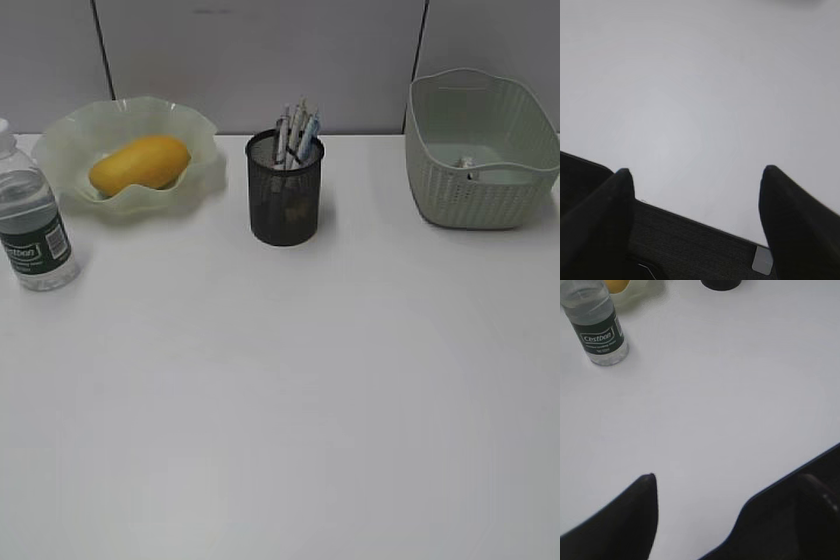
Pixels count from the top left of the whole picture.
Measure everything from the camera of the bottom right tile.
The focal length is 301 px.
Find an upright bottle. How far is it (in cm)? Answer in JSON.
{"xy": [595, 325], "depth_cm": 36.8}
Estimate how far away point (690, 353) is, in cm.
43.2
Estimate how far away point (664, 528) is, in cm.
30.0
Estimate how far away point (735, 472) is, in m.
0.334
